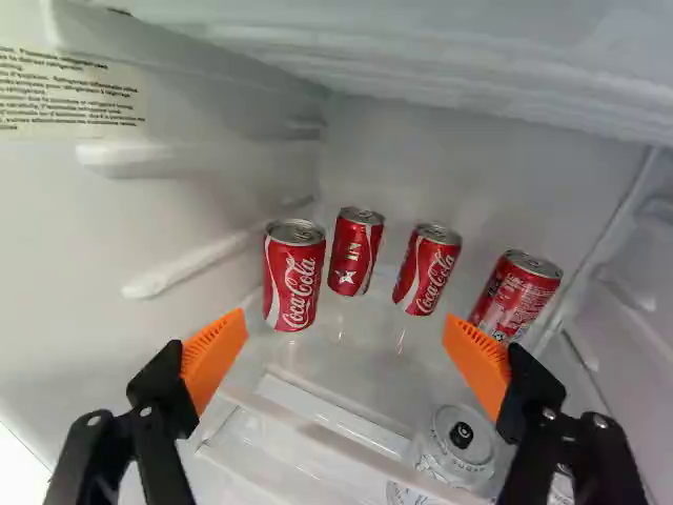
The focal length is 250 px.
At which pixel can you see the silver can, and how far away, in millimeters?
(462, 447), 206 millimeters

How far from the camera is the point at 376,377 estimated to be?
0.402 m

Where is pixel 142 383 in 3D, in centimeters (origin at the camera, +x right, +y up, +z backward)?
(-8.6, -5.0, -10.3)

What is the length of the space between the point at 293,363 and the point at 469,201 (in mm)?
353

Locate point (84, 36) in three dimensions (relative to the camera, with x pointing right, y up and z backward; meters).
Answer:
(-0.117, 0.102, -0.103)

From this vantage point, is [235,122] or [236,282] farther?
[236,282]

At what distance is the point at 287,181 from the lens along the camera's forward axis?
0.294 m

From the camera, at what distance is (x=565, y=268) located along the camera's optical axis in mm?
315

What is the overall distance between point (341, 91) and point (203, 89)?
0.185 m

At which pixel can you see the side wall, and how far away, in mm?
[201,188], 190 mm

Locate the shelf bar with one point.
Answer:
(327,433)

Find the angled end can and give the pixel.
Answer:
(515, 295)

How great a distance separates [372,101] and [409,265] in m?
0.210

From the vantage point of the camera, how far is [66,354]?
0.140 m

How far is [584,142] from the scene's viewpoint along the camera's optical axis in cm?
26.0

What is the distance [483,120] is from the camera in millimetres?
283

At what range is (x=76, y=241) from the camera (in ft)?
0.422

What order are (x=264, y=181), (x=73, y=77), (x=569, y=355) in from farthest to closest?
1. (x=569, y=355)
2. (x=264, y=181)
3. (x=73, y=77)

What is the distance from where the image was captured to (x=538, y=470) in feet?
0.271

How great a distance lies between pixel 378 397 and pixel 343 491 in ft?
0.400

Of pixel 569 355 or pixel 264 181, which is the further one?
pixel 569 355
